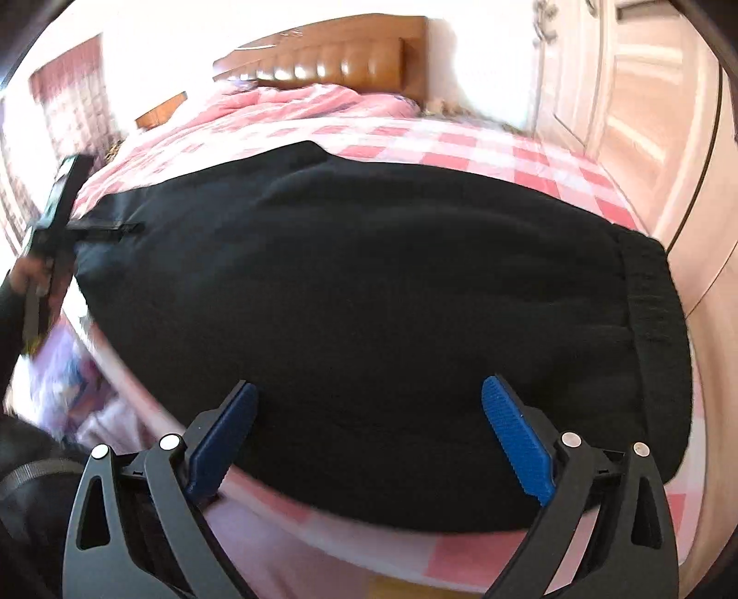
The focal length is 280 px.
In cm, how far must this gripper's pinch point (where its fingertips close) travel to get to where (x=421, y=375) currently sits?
2.2

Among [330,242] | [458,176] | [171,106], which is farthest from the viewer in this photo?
[171,106]

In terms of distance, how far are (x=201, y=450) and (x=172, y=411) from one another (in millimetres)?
93

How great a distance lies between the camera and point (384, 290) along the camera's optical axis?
16.6 cm

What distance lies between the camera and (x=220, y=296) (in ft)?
0.578

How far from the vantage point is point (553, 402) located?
0.112 metres

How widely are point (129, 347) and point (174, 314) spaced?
0.050m

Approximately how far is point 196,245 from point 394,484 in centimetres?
24.5

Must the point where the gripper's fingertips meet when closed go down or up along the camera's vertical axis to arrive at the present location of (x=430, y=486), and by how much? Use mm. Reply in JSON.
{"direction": "down", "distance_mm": 38}

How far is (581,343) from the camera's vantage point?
12.5 cm

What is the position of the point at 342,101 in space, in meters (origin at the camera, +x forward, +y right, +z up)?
(1.094, -0.138, 0.975)

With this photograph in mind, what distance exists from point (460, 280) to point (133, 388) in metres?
0.230

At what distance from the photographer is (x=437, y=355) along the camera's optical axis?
13.6 centimetres

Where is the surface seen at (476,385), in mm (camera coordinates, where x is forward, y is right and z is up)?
(124, 49, -37)

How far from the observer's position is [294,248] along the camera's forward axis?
0.648 feet

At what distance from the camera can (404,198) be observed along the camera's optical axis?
0.731 feet

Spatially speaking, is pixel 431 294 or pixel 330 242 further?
pixel 330 242

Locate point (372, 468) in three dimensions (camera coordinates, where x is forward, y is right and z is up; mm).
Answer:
(107, 0, -69)

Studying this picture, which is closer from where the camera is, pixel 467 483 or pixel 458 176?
pixel 467 483

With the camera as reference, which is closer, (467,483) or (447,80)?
(467,483)

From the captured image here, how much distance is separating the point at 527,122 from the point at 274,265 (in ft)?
5.292

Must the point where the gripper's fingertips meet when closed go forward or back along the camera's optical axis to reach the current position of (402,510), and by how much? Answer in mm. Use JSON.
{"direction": "back", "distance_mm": 34}

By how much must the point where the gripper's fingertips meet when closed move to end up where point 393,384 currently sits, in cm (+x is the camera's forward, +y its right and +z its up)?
(0.0, 0.9, 0.0)

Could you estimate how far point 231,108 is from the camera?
1123 mm

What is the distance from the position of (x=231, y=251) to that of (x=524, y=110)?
5.868 feet

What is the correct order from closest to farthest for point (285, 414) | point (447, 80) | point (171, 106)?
point (285, 414) → point (447, 80) → point (171, 106)

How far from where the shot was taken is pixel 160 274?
207 millimetres
